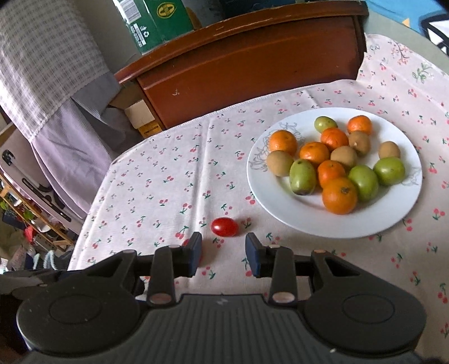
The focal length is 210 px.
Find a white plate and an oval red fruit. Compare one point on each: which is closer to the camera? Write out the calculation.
White plate: pixel (306, 214), depth ≈ 17.0 cm
Oval red fruit: pixel (222, 226), depth ≈ 19.3 cm
Depths: 17.0 < 19.3
Answer: white plate
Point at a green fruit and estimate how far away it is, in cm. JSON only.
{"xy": [362, 176], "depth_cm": 14.8}
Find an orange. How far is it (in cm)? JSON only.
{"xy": [339, 195], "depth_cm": 14.6}
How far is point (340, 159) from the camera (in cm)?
17.9
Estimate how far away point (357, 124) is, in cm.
19.3
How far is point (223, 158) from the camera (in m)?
0.284
